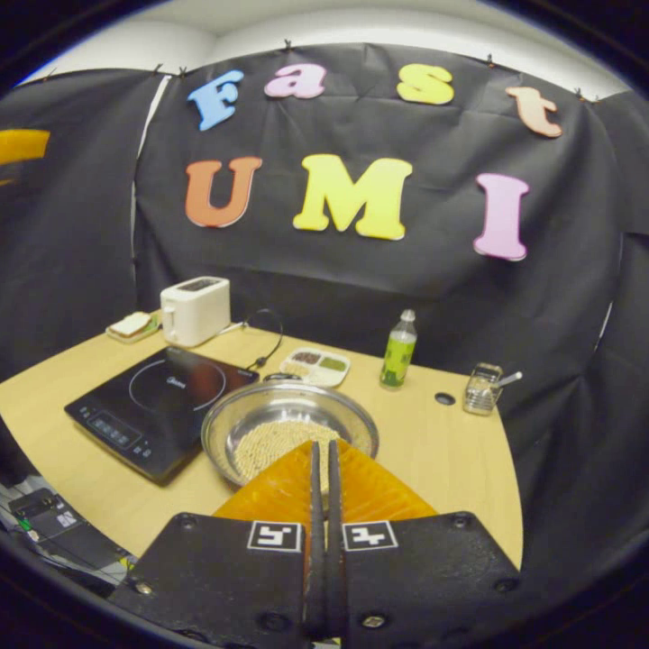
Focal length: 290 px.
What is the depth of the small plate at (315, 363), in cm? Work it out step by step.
True size ≈ 15.7 cm
Edges: (286, 359), (345, 374)
Apparent size = √((345 - 286)² + (374 - 359)²) = 61 px
Depth = focal length · true size / apparent size = 290 · 15.7 / 61 = 74.6 cm
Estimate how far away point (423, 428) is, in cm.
53.7
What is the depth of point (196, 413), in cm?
44.5
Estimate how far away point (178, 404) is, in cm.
45.4
